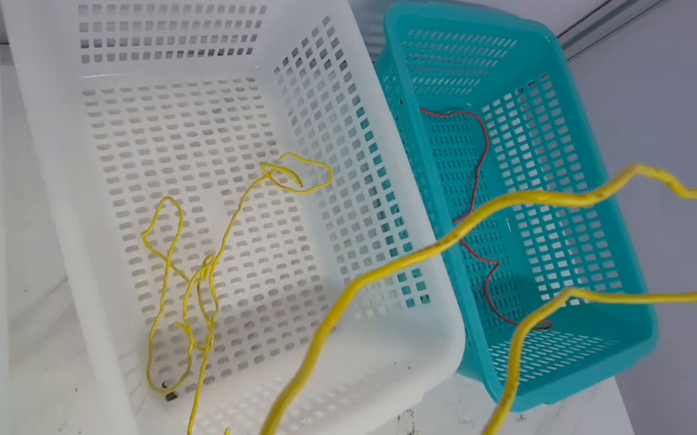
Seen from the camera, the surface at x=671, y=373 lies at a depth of 65.3 cm.
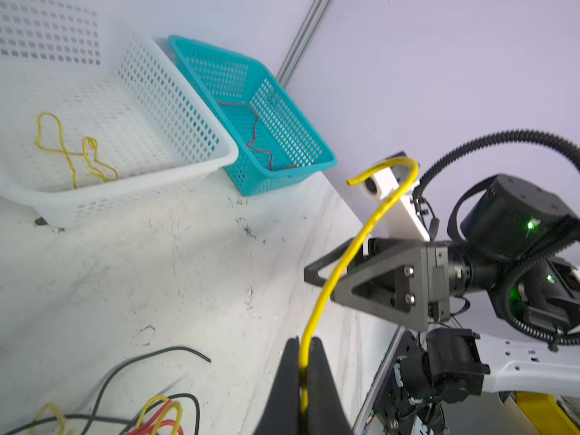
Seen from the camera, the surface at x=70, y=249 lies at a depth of 30.5 cm.
